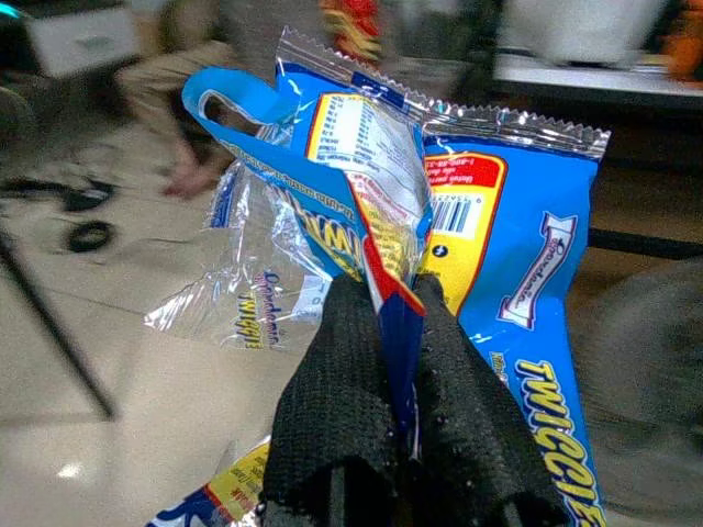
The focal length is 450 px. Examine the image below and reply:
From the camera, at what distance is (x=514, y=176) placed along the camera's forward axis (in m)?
0.12

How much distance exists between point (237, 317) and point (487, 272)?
0.07 m

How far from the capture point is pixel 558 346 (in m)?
0.11

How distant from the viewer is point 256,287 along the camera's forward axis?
12.6cm

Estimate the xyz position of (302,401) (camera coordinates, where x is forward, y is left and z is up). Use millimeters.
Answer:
(61, 7, -20)

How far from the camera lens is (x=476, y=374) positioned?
65 mm

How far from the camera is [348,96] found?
11.3 cm

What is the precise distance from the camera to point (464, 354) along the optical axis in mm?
68

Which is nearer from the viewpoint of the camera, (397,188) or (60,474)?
(397,188)

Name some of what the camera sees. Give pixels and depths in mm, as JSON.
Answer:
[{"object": "blue packet", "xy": [461, 231], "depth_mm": 118}]

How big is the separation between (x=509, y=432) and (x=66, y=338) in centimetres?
96.2

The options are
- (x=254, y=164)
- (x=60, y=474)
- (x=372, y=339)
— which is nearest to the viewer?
(x=372, y=339)

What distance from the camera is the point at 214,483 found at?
9.3 centimetres

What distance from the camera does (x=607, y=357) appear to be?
2.099ft

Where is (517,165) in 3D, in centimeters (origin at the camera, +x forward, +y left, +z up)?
(12.2, -4.6, 2.6)

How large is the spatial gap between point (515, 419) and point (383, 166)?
6.3cm

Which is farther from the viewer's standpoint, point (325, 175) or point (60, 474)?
point (60, 474)

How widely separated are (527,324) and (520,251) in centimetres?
1.9
